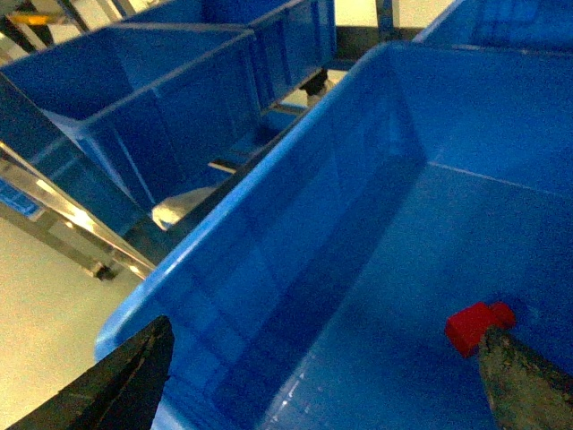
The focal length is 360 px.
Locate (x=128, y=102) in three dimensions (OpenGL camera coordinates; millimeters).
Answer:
(-210, 154, -457)

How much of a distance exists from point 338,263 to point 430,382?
0.154 metres

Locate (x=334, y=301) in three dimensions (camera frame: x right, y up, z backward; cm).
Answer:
(4.6, -8.5, -38.8)

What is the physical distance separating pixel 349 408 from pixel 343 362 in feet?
0.139

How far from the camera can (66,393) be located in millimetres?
67

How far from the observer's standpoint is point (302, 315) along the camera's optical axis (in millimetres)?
382

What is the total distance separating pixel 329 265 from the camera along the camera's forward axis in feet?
1.370

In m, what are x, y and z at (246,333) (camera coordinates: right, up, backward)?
(-0.046, -0.112, -0.359)

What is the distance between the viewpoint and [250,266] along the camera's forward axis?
0.327 metres

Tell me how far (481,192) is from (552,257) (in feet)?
0.347

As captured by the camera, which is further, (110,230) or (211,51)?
(211,51)

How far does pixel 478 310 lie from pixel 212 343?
0.792ft

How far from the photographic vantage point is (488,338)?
0.092 meters

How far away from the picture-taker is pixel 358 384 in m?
0.328

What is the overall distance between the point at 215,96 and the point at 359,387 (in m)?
0.483

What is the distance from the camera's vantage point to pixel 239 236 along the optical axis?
0.981 feet

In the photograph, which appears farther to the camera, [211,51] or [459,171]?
[211,51]

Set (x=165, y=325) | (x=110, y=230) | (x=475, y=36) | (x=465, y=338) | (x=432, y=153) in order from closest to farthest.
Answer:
(x=165, y=325) → (x=465, y=338) → (x=110, y=230) → (x=432, y=153) → (x=475, y=36)

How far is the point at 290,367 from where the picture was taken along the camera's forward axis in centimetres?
34.7

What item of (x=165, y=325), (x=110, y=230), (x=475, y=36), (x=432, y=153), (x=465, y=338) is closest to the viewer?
(x=165, y=325)

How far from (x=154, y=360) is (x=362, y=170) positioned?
0.417m

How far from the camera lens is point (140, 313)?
0.786ft

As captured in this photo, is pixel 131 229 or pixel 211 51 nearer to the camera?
pixel 131 229
